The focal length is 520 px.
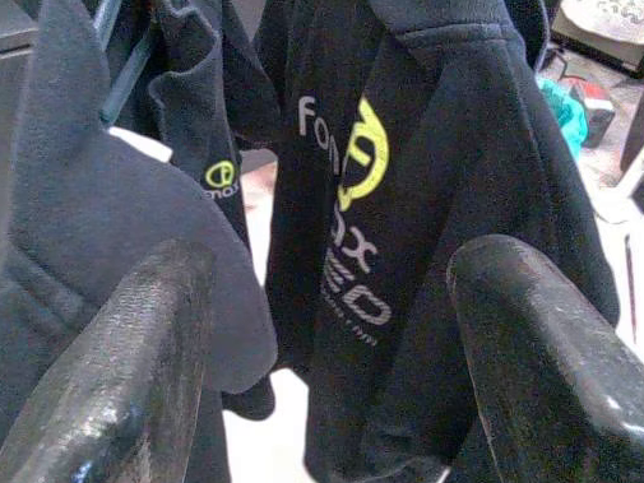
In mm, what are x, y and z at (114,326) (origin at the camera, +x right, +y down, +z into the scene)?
(-27, 11, 66)

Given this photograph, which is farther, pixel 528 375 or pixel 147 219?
pixel 147 219

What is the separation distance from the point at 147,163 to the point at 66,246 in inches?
1.27

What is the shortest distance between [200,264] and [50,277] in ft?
0.232

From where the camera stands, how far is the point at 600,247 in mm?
197

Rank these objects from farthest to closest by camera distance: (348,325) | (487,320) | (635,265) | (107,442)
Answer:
(635,265) → (348,325) → (487,320) → (107,442)

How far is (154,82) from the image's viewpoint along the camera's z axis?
204 mm

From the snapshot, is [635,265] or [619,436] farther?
[635,265]

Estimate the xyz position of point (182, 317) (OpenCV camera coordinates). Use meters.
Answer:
(-0.020, 0.011, 0.072)

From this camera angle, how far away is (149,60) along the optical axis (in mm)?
203

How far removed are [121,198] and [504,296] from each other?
0.111 m

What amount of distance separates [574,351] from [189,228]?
12.5 centimetres

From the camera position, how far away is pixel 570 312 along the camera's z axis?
0.230 ft

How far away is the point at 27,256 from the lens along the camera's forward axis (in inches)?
5.20

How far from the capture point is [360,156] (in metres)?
0.306

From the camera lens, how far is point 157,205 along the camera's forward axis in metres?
0.155

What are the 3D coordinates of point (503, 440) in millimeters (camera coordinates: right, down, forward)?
(28, 31, 81)

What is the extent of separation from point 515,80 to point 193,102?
13.0cm

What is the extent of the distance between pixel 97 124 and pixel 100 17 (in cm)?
5.0

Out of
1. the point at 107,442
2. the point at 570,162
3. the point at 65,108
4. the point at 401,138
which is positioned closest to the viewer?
the point at 107,442

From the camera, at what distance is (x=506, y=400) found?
79mm

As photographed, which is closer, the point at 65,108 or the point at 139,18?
the point at 65,108

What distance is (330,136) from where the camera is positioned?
363 millimetres
